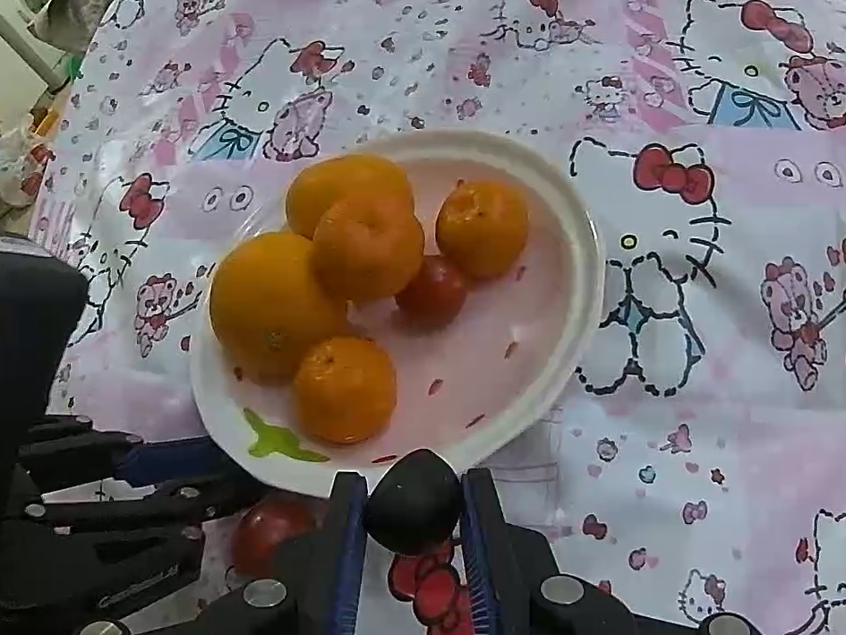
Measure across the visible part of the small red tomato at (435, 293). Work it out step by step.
True span ≈ 3.0 cm
Edge pixels: (413, 325), (453, 269)
Span in pixels = √((453 - 413)² + (325 - 269)²) = 69 px
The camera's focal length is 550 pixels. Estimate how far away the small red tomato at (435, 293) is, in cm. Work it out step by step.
Depth = focal length × true span / span in pixels = 550 × 3.0 / 69 = 23.9 cm
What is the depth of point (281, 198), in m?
0.30
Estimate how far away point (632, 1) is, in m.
0.30
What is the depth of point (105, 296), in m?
0.31
